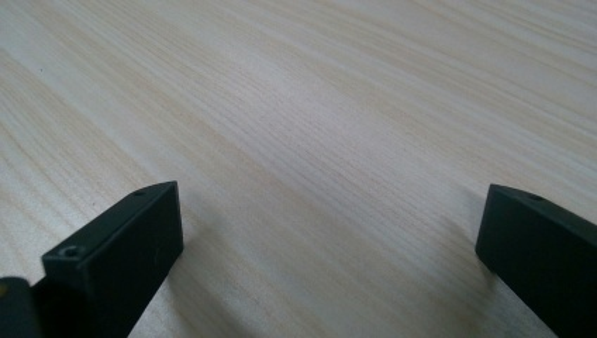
1. From where the camera sits, does the surface at [559, 62] lie nearer than the surface at [399, 154]? Answer yes or no.
No.
2. Of the surface at [504, 296] and the surface at [37, 38], which has the smaller depth?
The surface at [504, 296].
3. If I'm looking through this camera, how far away is the surface at [78, 121]? Use m.
0.119m.
